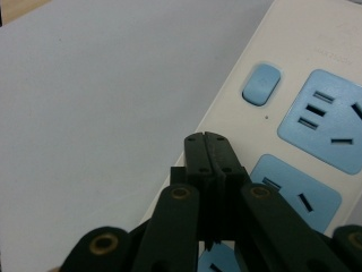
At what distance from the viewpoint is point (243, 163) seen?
10.5 centimetres

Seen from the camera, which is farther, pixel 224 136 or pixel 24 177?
pixel 24 177

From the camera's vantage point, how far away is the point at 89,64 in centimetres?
17.5

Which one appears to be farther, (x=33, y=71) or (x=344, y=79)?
(x=33, y=71)

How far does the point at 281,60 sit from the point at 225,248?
0.08 meters

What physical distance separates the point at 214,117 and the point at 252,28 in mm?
70

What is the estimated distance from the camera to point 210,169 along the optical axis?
0.254ft

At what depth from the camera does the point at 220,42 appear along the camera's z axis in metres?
0.15

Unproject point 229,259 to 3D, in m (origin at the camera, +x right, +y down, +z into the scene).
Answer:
(0.019, 0.048, 0.096)

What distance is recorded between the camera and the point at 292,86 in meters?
0.10

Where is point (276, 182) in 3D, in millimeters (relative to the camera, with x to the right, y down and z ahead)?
(39, 19, 100)

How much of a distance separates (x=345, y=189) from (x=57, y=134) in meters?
0.17

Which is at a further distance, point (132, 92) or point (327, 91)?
point (132, 92)

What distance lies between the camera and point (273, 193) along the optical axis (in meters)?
0.07

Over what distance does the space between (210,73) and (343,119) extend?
7.7cm

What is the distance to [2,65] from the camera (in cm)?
20.0

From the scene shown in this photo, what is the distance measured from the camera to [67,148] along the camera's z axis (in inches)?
6.60

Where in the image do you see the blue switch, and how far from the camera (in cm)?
[261,85], 10.7 cm
